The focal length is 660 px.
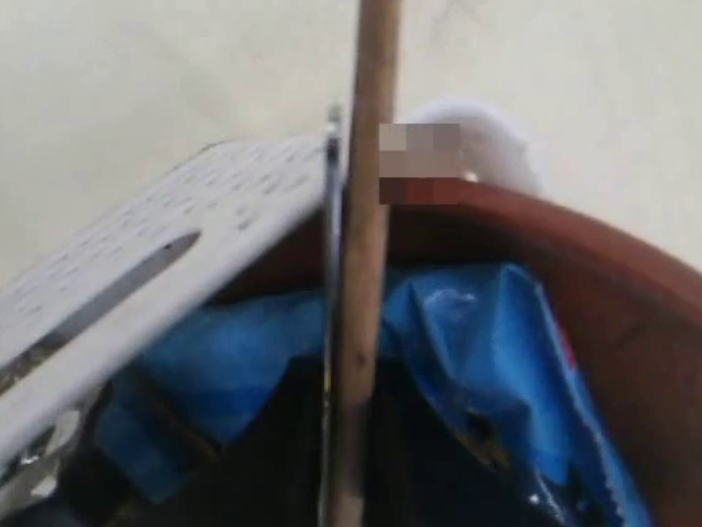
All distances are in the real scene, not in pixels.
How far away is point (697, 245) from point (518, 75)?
13.5 cm

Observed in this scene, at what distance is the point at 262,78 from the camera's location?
0.590 feet

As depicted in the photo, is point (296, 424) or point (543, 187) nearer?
point (296, 424)

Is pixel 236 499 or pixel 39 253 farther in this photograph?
pixel 39 253

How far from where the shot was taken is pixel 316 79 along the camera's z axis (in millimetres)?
188

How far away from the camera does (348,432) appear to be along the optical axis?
0.104m

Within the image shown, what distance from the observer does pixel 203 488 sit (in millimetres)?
74

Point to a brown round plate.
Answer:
(665, 347)

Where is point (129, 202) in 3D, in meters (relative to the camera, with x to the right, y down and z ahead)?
(-0.056, -0.016, 0.166)

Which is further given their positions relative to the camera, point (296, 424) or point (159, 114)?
point (159, 114)

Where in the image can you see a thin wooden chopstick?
(370, 214)

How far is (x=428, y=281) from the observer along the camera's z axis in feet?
0.471

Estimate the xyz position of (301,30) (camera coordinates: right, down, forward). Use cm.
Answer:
(-1.4, -6.5, 18.3)

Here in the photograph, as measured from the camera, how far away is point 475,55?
216mm

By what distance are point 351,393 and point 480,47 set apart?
15.1cm

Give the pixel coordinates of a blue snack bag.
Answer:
[490,347]

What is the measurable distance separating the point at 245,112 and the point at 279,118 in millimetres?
10

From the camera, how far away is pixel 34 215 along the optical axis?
15.8cm

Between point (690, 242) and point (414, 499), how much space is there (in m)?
0.268

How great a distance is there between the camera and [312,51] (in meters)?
0.186
